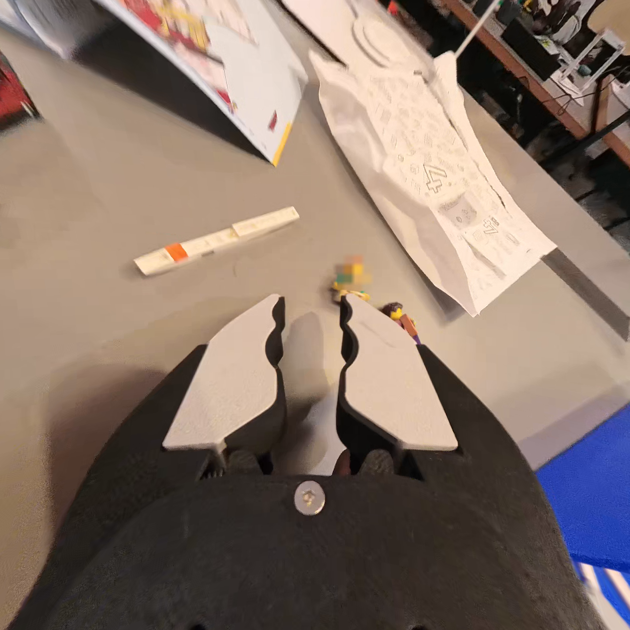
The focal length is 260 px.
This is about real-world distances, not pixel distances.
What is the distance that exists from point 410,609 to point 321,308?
14.8cm

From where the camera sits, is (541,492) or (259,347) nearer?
(541,492)

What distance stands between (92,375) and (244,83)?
0.211 metres

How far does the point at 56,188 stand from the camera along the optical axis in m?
0.142

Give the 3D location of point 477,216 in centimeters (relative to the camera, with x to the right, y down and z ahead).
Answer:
(16.3, -9.9, 26.6)

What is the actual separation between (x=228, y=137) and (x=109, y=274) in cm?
13.1

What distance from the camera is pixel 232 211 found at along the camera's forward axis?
177 millimetres

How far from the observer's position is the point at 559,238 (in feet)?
1.108

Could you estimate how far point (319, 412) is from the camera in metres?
0.155

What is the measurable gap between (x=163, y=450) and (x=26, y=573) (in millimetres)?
100

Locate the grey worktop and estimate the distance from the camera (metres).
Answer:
[102,340], 0.128 metres

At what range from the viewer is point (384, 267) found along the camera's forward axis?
21.1cm

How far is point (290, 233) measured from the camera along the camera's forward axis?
0.618ft

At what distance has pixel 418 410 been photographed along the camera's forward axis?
0.233 feet

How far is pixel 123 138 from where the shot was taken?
0.164 metres

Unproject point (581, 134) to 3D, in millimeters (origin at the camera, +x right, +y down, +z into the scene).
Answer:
(1081, -732, 1073)

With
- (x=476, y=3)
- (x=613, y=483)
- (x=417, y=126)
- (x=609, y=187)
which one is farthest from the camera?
(x=609, y=187)

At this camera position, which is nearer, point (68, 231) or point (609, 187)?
point (68, 231)
